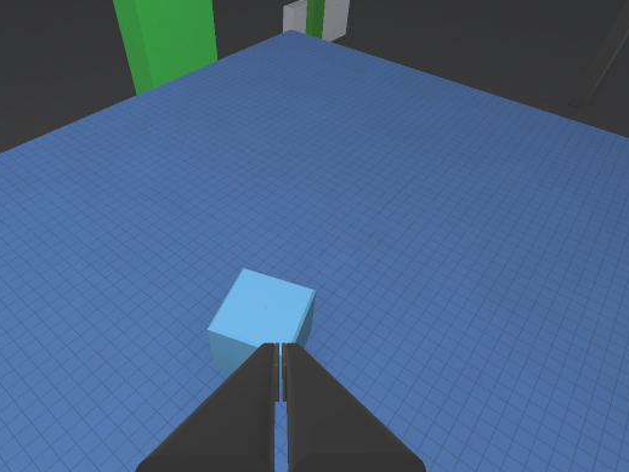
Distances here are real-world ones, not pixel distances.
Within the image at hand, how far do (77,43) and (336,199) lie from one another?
2684 millimetres

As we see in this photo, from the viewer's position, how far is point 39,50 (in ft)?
7.391

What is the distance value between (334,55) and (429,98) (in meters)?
0.150

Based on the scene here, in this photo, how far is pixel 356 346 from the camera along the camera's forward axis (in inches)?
9.69

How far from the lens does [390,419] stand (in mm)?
217

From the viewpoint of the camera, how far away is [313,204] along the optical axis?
0.336m

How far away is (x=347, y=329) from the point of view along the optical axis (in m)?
0.254

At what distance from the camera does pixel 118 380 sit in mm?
218

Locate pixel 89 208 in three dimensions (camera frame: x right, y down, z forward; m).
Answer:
(-0.178, -0.022, 0.314)

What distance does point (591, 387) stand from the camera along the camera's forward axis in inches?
9.46

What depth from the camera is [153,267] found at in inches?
10.89

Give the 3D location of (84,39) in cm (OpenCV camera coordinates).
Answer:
(-136.7, -116.6, 239.2)

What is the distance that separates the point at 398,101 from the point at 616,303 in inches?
11.36

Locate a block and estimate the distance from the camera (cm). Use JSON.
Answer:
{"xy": [260, 318], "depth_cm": 20.4}
